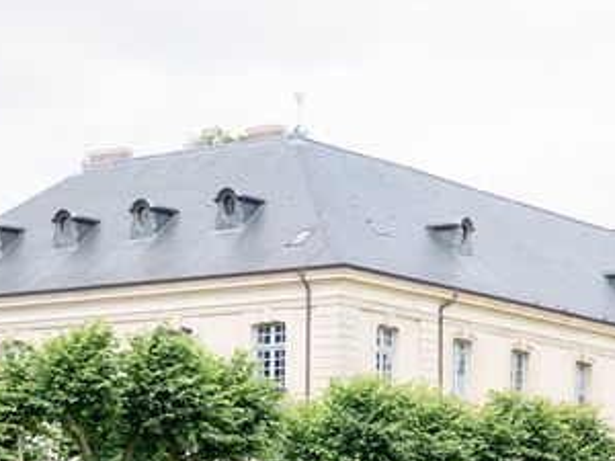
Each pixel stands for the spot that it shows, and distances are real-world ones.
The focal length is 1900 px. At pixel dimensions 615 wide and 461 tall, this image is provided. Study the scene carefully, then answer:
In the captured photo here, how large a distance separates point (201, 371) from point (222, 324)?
584 inches

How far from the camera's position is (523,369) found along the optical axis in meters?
47.9

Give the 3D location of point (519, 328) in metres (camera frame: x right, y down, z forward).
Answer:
(5.30, 2.46, 47.41)

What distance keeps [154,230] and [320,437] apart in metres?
16.5

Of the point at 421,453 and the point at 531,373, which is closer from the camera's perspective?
the point at 421,453

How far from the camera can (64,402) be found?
28.2 metres

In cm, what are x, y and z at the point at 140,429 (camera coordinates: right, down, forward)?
(-250, 298, 2841)

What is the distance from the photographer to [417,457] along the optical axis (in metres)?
31.5

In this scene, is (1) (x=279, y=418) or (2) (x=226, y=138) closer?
(1) (x=279, y=418)

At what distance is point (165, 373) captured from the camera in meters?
28.2

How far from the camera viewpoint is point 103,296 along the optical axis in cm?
4498

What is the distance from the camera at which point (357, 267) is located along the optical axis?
41874 mm

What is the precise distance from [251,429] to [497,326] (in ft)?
59.6

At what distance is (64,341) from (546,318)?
22051 millimetres

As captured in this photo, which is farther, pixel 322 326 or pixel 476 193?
pixel 476 193

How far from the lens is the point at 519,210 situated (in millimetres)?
54523

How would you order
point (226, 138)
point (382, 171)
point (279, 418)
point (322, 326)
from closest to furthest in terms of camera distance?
1. point (279, 418)
2. point (322, 326)
3. point (382, 171)
4. point (226, 138)

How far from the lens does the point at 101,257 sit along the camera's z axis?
153 feet

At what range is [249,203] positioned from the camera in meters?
45.4

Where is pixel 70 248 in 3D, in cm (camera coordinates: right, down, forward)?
(-595, 47, 4792)

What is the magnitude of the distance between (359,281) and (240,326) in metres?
3.11

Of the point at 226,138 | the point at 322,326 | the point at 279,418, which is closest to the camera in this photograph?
the point at 279,418

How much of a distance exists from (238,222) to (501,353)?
732 cm
